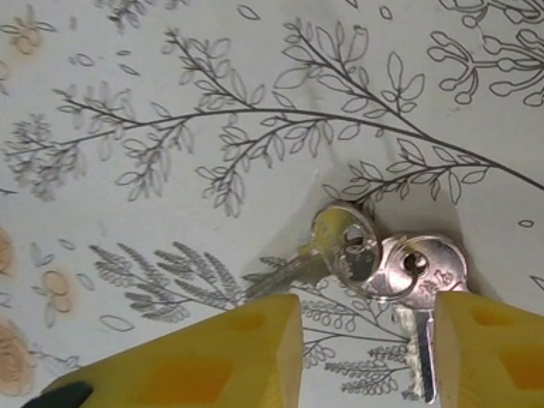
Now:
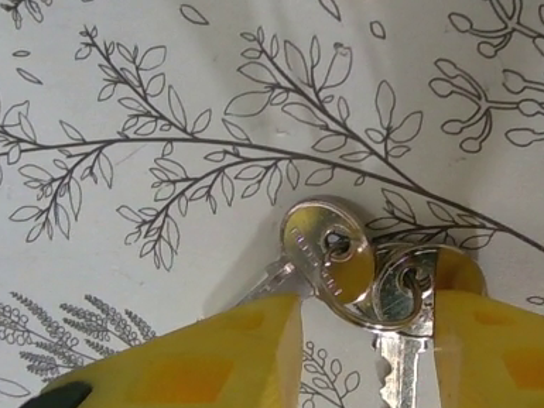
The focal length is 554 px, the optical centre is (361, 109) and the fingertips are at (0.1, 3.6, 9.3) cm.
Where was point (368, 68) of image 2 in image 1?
[380, 43]
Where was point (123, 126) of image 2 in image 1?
[199, 103]
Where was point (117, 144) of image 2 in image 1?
[195, 118]
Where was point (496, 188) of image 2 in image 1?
[486, 131]
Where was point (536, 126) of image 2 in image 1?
[512, 79]
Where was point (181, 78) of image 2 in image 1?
[241, 62]
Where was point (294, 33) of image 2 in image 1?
[323, 20]
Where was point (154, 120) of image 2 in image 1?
[222, 97]
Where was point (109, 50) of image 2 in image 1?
[187, 44]
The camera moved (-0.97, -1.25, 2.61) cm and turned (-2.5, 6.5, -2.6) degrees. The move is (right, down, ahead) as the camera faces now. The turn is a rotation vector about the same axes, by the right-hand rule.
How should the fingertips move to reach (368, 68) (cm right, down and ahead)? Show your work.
Same point in image 1: (380, 43)
Lens distortion: small
Without the rotation = (380, 43) rotated by (2.5, -6.5, 2.6) degrees = (321, 18)
Shift in y = 18 - 68 = -50 px
Pixels from centre = 18 - 109 = -91 px
Depth = (focal length * move down - pixels from centre * move ahead) / shift = (554 * (-1.25) - (-91) * 2.61) / (-50) = (-692.5 - (-237.51)) / (-50) = -454.99 / (-50) = 9.1 cm
Right of the camera = (x - centre x) * depth / focal length = (368 - 361) * 9.1 / 554 = 0.1 cm
Down from the camera = (y - centre y) * depth / focal length = (68 - 109) * 9.1 / 554 = -0.7 cm
Offset = (right, down, depth) - fingertips = (0.1, -0.7, 9.1) - (0.1, 3.6, 9.3) = (0.0, -4.3, -0.2) cm
Between the fingers? no
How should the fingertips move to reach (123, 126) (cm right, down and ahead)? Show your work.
Same point in image 1: (199, 103)
Lens distortion: small
Without the rotation = (199, 103) rotated by (2.5, -6.5, 2.6) degrees = (129, 69)
Shift in y = 69 - 126 = -57 px
Pixels from centre = 69 - 109 = -40 px
Depth = (focal length * move down - pixels from centre * move ahead) / shift = (554 * (-1.25) - (-40) * 2.61) / (-57) = (-692.5 - (-104.4)) / (-57) = -588.1 / (-57) = 10.3 cm
Right of the camera = (x - centre x) * depth / focal length = (123 - 361) * 10.3 / 554 = -4.4 cm
Down from the camera = (y - centre y) * depth / focal length = (126 - 109) * 10.3 / 554 = 0.3 cm
Offset = (right, down, depth) - fingertips = (-4.4, 0.3, 10.3) - (0.1, 3.6, 9.3) = (-4.5, -3.3, 1.0) cm
Between the fingers? no
